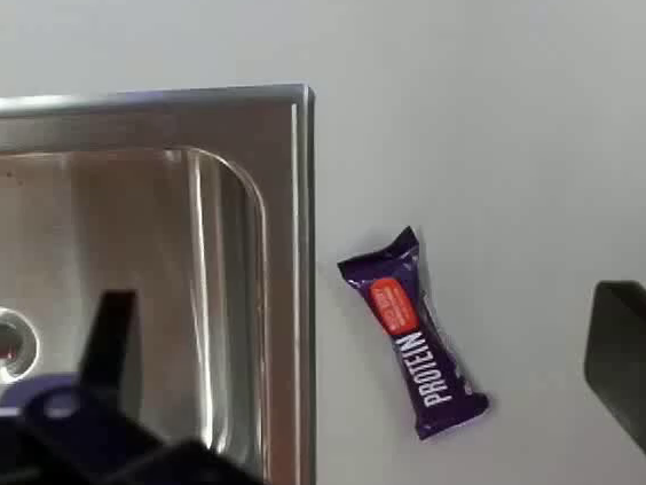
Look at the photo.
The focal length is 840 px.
At what distance from the camera does the steel sink seen at (286, 279) appear? Measure in inches. Number only.
20.8

how far away is the steel sink seen at (286, 279) from the point at (621, 138)
Measure in inches. Number only.
8.5

Please tell me the depth of the point at (510, 303) as seen from the camera. Measure in inches. Number only.
21.9

What is the distance between the camera and the point at (371, 469)? Measure in inches. Number only.
23.2

